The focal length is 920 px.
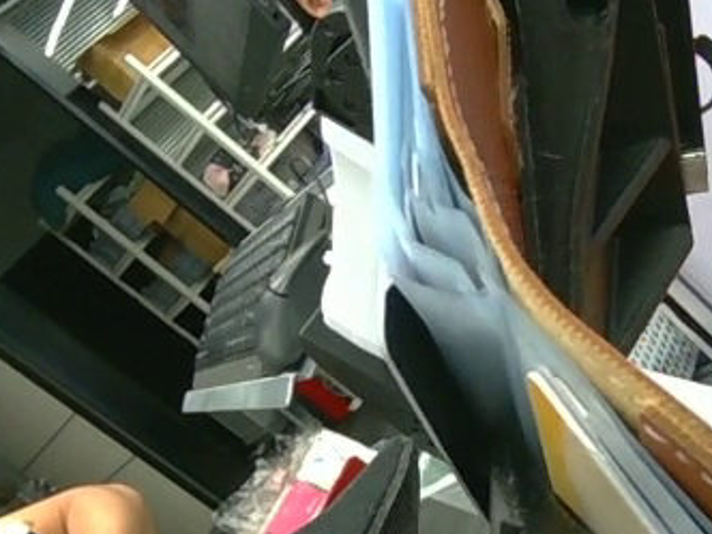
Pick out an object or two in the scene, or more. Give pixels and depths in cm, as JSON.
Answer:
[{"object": "thin plastic credit cards", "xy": [620, 498], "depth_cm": 9.3}, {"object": "tan card", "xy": [569, 451], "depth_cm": 10.0}]

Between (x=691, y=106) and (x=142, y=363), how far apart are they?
4500 millimetres

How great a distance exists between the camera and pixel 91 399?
4123 mm

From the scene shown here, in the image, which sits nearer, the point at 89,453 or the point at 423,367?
the point at 423,367

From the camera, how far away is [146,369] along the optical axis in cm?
454.1

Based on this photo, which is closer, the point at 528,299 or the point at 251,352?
the point at 528,299

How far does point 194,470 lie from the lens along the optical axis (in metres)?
4.233

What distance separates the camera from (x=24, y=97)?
4.813 metres

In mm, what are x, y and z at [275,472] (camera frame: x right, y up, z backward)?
(-323, -862, -3891)

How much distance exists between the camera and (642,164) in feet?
0.594

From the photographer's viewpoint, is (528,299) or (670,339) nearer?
(528,299)

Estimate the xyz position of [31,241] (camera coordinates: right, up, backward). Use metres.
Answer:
(-1.484, 0.108, -4.584)

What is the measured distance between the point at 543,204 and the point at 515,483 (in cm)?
5.7

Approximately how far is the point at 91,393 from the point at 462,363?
420.8 centimetres

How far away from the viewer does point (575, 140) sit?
0.519 ft

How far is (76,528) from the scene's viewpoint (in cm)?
120.7

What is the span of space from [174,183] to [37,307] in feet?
2.828

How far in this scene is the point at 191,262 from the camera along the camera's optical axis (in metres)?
4.924
